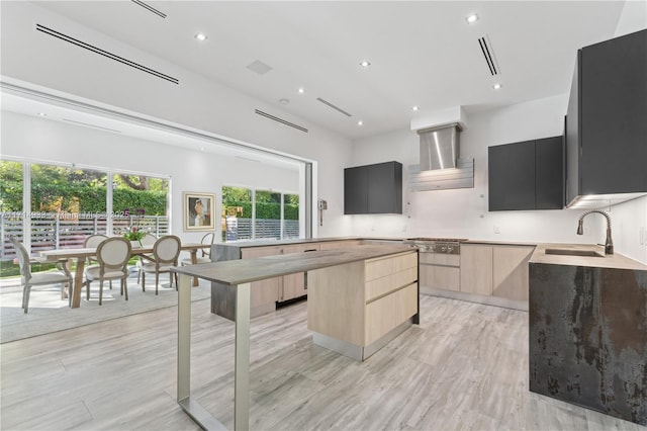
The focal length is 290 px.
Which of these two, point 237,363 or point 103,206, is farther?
point 103,206

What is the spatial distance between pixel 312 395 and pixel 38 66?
3.68 metres

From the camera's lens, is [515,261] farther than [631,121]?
Yes

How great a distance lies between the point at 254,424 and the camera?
1686 millimetres

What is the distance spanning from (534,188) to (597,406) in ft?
10.2

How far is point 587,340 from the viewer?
1.85 metres

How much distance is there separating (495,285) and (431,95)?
2.96 metres

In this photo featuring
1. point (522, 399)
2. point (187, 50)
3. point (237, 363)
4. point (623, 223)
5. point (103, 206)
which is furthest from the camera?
point (103, 206)

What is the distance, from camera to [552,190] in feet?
13.1

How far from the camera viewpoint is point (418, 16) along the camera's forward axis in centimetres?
266

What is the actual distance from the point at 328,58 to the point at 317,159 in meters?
2.44

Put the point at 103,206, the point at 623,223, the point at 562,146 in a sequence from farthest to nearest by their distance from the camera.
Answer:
the point at 103,206
the point at 562,146
the point at 623,223

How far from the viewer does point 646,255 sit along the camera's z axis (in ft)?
6.29

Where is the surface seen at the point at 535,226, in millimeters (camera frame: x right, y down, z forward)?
(3307, 166, 4465)

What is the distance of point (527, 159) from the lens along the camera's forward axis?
4180 mm

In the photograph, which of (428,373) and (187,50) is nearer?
(428,373)

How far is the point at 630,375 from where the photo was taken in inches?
68.1

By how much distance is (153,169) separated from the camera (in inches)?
262

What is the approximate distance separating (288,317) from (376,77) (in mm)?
3346

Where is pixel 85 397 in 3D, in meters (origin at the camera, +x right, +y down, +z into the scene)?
(-1.62, 1.24, 1.95)

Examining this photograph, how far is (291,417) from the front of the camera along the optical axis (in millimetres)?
1743

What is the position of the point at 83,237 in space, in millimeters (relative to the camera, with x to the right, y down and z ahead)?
(-4966, 450, 5914)

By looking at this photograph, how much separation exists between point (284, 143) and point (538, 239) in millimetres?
4368
